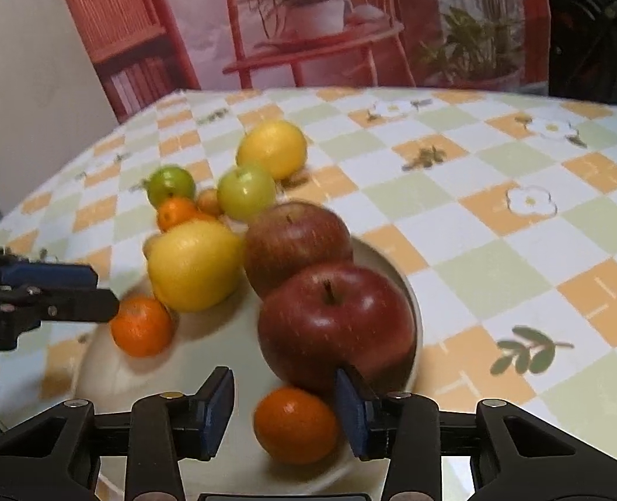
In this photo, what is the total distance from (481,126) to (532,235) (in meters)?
0.178

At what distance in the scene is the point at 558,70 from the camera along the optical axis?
3.732ft

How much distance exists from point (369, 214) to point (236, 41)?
2.514ft

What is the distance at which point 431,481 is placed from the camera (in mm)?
60

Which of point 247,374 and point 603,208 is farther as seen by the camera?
point 603,208

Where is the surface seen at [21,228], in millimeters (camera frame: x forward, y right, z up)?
(468, -363, 33)

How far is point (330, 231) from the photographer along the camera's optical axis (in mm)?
226

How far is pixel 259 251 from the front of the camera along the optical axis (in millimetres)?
228

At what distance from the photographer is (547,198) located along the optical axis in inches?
11.57

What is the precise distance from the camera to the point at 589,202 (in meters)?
0.279

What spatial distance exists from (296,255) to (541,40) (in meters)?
1.264

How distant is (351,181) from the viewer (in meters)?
0.369

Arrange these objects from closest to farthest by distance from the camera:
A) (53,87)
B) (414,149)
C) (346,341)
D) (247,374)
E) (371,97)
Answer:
(346,341) → (247,374) → (414,149) → (371,97) → (53,87)

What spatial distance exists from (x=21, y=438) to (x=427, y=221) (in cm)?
28.2

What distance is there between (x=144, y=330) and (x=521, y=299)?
22.1cm

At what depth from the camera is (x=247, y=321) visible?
0.257 metres

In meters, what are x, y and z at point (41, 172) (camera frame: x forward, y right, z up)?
(1.212, -0.860, 0.266)

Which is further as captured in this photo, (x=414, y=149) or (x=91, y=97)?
(x=91, y=97)

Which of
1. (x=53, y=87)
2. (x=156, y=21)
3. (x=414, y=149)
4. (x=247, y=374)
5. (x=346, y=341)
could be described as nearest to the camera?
(x=346, y=341)

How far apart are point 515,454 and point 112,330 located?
9.43 inches

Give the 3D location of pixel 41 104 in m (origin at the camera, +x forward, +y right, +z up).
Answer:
(1.093, -0.803, 0.458)

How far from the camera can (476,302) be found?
237mm
